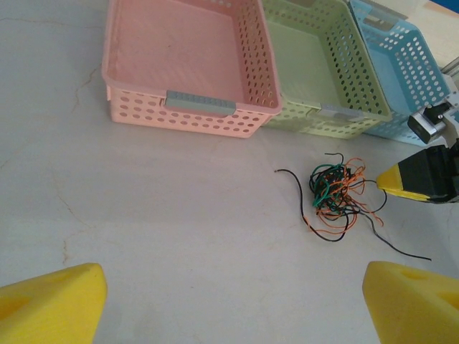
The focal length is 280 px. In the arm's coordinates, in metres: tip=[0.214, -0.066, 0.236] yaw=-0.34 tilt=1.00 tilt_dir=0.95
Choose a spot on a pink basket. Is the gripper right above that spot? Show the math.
Pink basket: at (190, 66)
Where the gripper would land: (146, 307)
Offset right in the image ≈ 0.021 m
Offset up in the image ≈ 0.335 m
Image right, in the arm's axes = (cos(yaw), sin(yaw)) = (cos(-0.34), sin(-0.34)) = (0.943, -0.333)
Image up, in the arm's axes = (-sin(yaw), cos(yaw)) = (0.333, 0.943)
Move = offset right · image right + offset up · image up = 0.021 · (0.943, -0.333) + 0.335 · (0.333, 0.943) = (0.131, 0.309) m
Goal = tip + move = (0.214, -0.066) + (0.131, 0.309) = (0.345, 0.243) m
Distance to move = √(0.131² + 0.309²) = 0.336 m
Lined up (within 0.02 m)? 0.336 ≥ 0.02, so no
